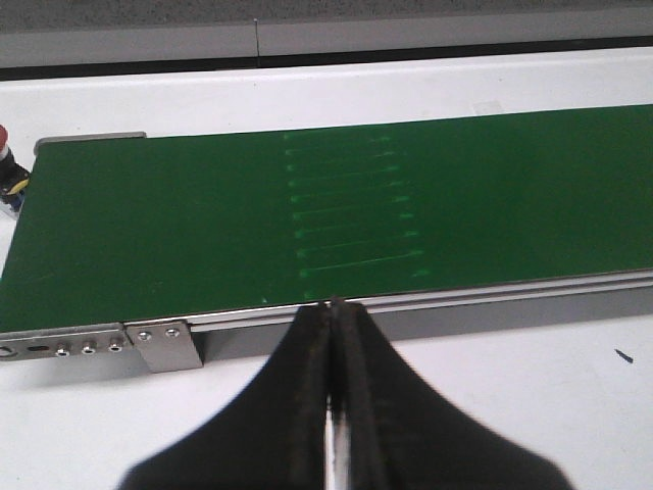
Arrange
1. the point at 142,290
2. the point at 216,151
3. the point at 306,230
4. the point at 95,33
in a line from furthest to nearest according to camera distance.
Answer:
the point at 95,33
the point at 216,151
the point at 306,230
the point at 142,290

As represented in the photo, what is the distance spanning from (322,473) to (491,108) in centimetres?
48.6

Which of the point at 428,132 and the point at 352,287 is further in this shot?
the point at 428,132

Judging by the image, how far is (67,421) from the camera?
31.7 cm

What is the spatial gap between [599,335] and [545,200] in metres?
0.108

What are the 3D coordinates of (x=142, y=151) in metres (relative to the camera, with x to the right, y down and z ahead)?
(-0.134, -0.051, 0.363)

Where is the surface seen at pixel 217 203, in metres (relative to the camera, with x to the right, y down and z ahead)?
(-0.074, -0.013, 0.338)

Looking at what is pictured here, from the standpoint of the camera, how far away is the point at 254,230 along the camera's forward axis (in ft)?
1.068

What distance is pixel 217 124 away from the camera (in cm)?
47.8

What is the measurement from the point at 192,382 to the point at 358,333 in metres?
0.266

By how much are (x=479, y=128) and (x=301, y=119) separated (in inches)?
6.89

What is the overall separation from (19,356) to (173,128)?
250 mm

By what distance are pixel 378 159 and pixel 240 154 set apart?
0.330 ft

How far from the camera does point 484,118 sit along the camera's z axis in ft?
1.294

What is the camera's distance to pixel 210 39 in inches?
19.79

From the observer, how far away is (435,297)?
1.004ft

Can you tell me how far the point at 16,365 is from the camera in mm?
337

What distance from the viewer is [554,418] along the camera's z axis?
0.327m

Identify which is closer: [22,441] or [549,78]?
[22,441]

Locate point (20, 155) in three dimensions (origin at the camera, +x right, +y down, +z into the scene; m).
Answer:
(-0.272, -0.059, 0.447)

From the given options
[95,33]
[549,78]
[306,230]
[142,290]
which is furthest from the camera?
[549,78]

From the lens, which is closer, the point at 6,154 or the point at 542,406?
the point at 542,406

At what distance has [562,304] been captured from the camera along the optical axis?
1.243ft
